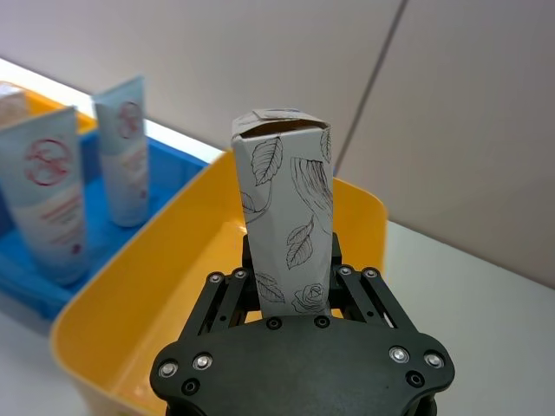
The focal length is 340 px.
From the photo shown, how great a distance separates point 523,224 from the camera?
20.25 inches

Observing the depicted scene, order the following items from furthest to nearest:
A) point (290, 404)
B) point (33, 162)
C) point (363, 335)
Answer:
point (33, 162), point (363, 335), point (290, 404)

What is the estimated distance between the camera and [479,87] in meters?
0.431

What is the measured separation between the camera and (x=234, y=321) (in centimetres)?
13.8

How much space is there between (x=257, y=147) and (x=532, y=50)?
445 mm

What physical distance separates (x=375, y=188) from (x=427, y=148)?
0.343 ft

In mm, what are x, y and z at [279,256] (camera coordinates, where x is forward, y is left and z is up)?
(129, 0, -19)

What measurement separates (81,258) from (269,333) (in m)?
0.293

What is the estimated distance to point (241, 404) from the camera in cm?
9.2

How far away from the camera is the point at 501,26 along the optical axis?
0.389 metres

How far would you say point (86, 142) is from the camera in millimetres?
429

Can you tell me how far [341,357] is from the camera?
0.343 ft

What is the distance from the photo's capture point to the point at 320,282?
0.137 metres

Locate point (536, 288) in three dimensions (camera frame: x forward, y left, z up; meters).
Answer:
(0.530, -0.405, -0.128)

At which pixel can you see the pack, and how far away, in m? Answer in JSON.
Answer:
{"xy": [288, 217], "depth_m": 0.122}

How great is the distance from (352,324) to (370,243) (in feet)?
0.829

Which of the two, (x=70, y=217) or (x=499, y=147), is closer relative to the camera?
(x=70, y=217)

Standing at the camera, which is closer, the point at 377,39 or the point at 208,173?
the point at 208,173
